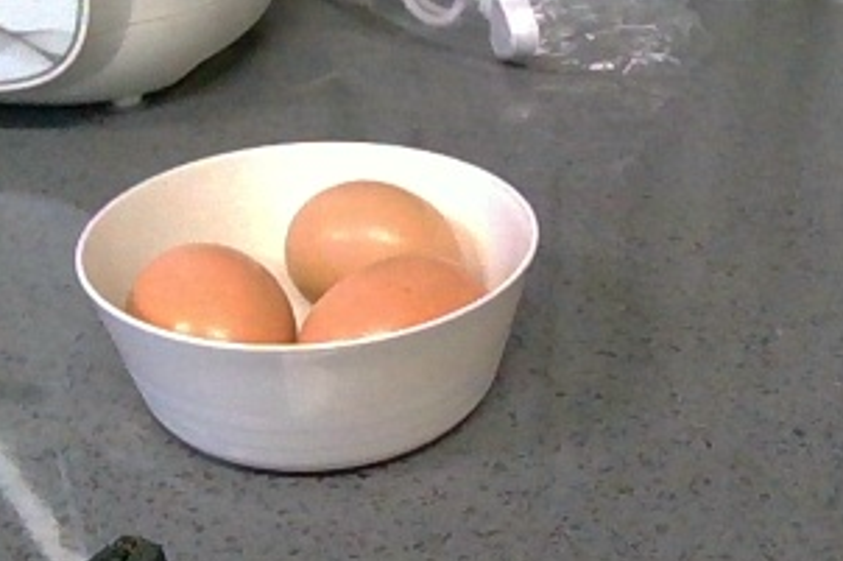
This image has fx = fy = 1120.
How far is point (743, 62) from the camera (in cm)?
58.3
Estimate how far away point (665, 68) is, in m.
0.566
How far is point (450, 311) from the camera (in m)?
0.273
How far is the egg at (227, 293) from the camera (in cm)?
27.8
